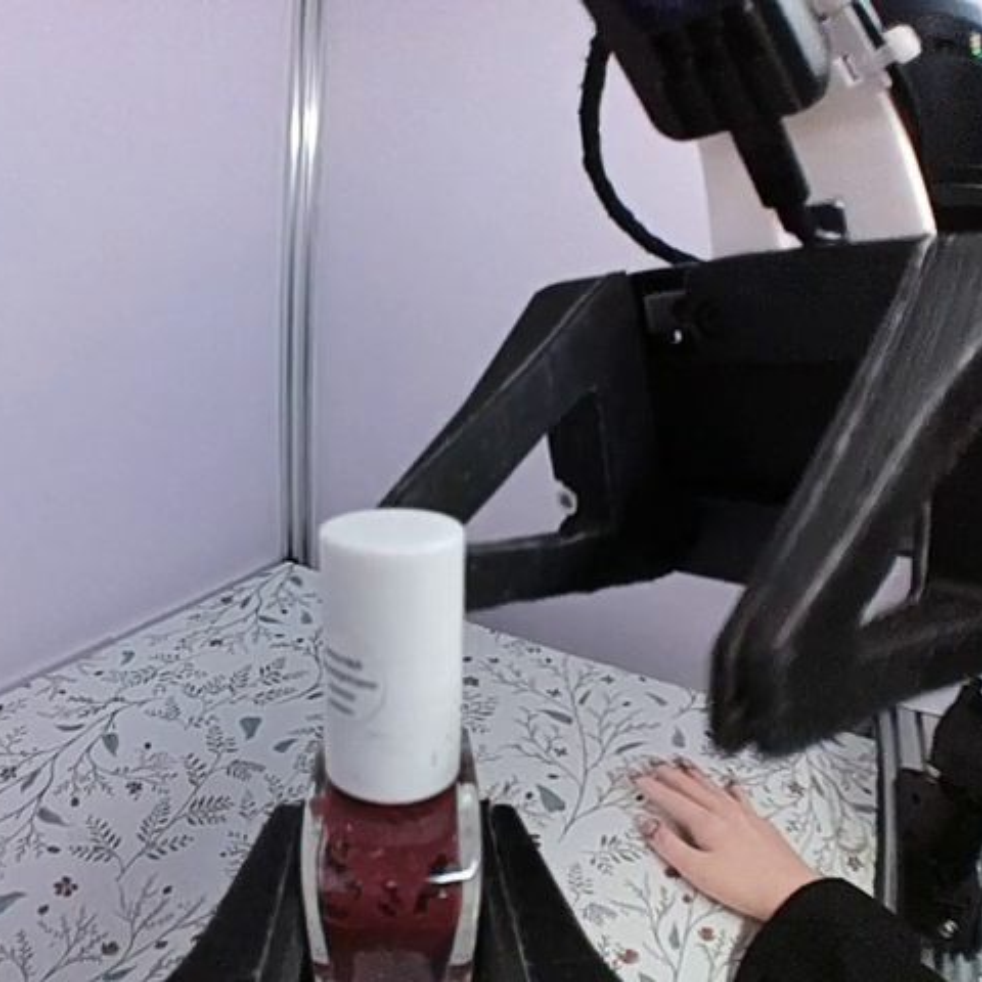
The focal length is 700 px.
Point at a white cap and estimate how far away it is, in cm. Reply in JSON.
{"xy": [389, 561], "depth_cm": 6.6}
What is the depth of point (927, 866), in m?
0.346
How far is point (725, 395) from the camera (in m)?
0.129
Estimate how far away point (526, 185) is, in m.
0.651
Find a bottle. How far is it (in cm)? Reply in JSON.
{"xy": [389, 829], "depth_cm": 6.8}
